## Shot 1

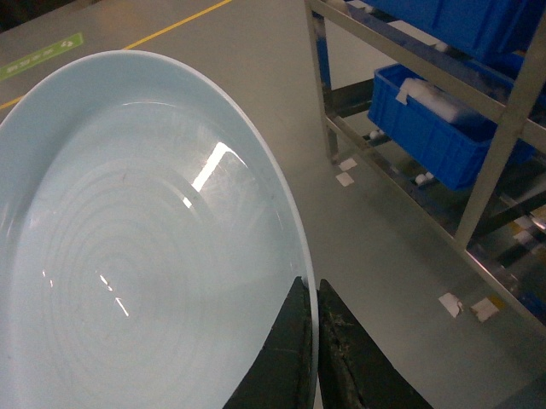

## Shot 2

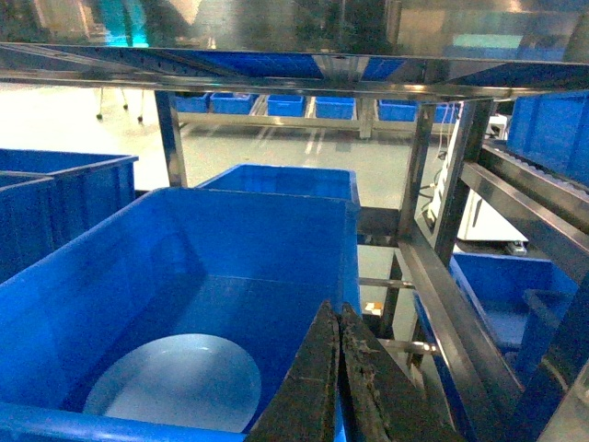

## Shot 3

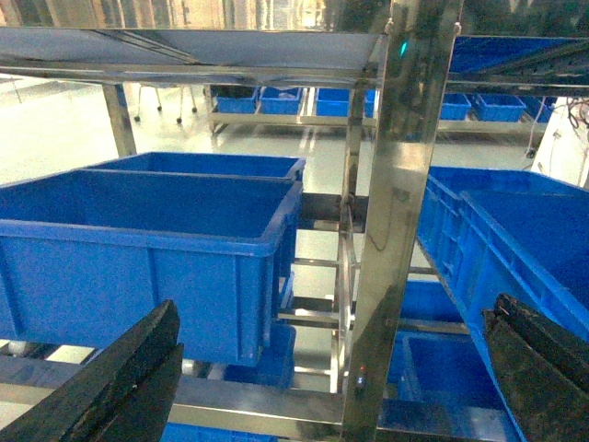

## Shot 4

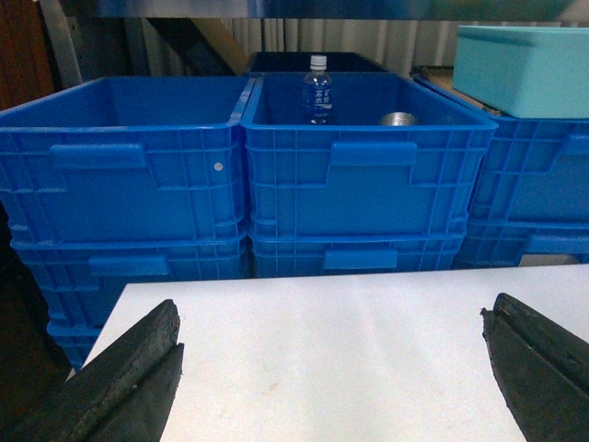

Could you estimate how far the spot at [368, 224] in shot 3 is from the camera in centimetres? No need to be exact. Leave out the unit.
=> 27
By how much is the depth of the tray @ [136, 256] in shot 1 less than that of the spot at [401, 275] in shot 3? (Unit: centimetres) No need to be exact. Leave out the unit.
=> 16
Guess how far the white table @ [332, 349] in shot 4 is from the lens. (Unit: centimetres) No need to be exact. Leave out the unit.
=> 42
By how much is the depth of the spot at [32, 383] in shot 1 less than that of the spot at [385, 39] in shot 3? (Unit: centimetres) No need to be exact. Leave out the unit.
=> 8
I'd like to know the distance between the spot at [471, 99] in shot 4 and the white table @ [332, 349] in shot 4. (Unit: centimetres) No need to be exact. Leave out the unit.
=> 45
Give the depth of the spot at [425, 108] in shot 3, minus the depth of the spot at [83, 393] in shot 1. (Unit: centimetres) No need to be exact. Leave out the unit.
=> 9
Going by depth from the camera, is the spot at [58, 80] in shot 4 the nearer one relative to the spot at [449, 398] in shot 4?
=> nope
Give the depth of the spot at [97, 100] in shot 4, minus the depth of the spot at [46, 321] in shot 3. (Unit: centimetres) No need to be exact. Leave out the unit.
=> 22
